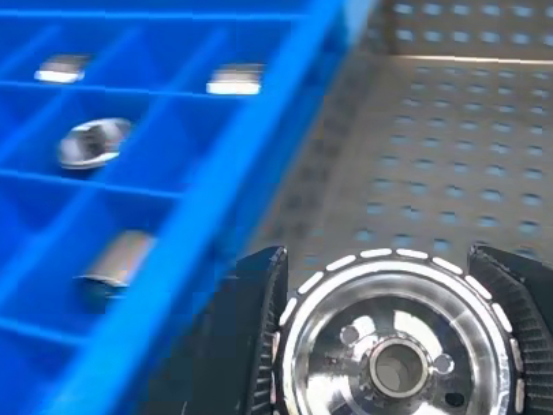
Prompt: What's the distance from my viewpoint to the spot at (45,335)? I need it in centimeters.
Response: The camera is 15.6 centimeters from the spot at (45,335).

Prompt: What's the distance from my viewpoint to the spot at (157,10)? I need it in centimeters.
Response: The camera is 28.8 centimeters from the spot at (157,10).

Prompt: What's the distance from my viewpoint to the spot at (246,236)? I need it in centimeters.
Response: The camera is 19.5 centimeters from the spot at (246,236).

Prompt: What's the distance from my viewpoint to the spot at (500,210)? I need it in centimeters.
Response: The camera is 21.7 centimeters from the spot at (500,210).

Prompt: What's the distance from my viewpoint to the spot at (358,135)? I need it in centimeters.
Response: The camera is 26.0 centimeters from the spot at (358,135).

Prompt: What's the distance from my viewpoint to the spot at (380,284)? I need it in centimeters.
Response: The camera is 8.4 centimeters from the spot at (380,284).

